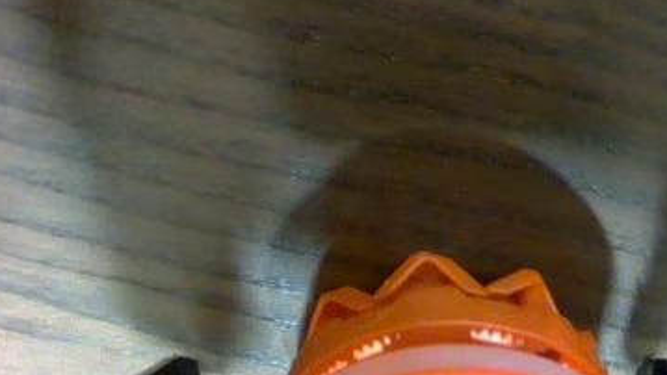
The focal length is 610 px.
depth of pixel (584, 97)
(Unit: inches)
2.9 in
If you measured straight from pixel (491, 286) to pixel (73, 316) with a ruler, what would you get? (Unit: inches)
2.6 in
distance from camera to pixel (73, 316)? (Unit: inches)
4.1 in
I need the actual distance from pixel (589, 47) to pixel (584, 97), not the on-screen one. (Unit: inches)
0.3 in
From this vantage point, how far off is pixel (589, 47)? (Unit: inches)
2.8 in
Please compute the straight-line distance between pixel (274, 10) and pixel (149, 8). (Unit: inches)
0.6 in
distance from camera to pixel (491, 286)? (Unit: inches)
3.3 in
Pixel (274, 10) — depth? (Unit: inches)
2.9 in
